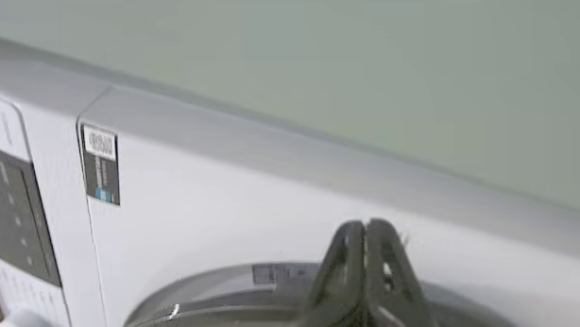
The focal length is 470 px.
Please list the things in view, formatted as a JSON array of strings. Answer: ["white front-loading appliance", "dark control panel", "sticker with a barcode", "round door", "gripper fingers", "pale grey-green surface"]
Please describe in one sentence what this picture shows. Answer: The picture shows a close, tilted view of a white front-loading appliance resembling a washing machine, with a dark gripper in the foreground and a plain pale grey-green surface filling the upper part of the frame.
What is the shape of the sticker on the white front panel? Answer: The sticker is rectangular.
What's the camera depth reading for the control panel at <0, 198>? Answer: 0.433 m
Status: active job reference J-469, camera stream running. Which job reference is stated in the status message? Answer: J-469
